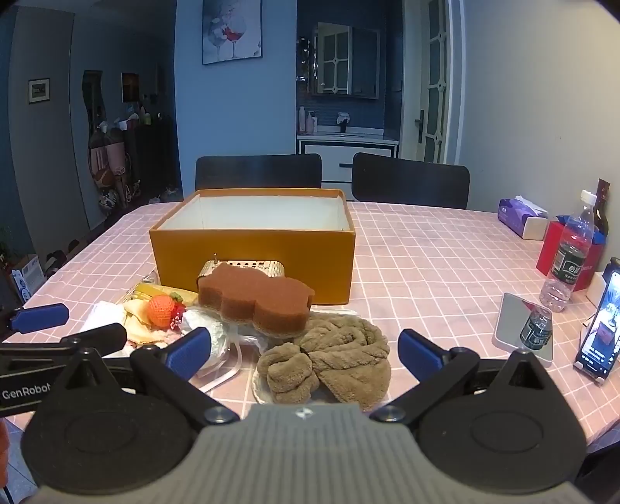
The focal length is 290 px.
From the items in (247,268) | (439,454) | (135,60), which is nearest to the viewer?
(439,454)

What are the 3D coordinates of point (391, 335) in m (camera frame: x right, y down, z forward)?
(0.112, 0.095, 0.366)

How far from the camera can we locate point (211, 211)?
56.4 centimetres

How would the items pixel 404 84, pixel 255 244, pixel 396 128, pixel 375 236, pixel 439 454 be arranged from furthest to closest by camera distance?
pixel 396 128 > pixel 404 84 > pixel 375 236 > pixel 255 244 > pixel 439 454

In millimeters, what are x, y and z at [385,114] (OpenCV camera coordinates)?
(705, -1326, 2288)

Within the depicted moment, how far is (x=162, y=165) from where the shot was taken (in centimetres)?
316.2

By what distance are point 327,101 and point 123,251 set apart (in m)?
2.311

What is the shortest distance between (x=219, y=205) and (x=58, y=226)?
239.9 cm

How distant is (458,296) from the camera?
43.6cm

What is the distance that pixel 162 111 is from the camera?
131.17 inches

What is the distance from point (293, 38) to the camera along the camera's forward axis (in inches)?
62.01

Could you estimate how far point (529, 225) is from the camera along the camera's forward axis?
2.064ft

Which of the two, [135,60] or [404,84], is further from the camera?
[135,60]

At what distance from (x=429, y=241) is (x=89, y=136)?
3.110 metres

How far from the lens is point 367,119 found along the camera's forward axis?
7.779ft

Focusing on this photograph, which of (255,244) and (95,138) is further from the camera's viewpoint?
(95,138)

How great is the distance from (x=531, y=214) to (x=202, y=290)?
82.8 cm

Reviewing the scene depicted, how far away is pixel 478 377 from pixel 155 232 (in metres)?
0.404

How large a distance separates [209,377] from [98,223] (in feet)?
9.817

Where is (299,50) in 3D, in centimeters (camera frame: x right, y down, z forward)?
(-6.0, -174.3, 192.7)

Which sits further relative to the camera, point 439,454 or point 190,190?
point 190,190

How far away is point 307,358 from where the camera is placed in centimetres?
25.8

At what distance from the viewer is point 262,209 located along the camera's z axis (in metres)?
0.559
